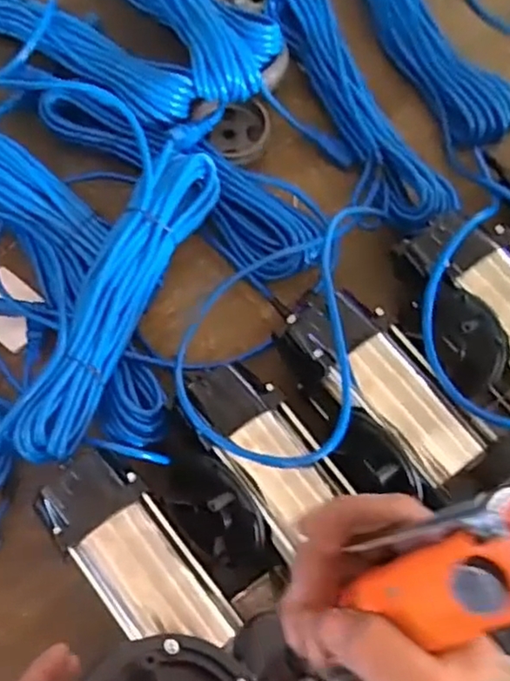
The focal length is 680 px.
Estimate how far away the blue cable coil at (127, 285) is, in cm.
63.5
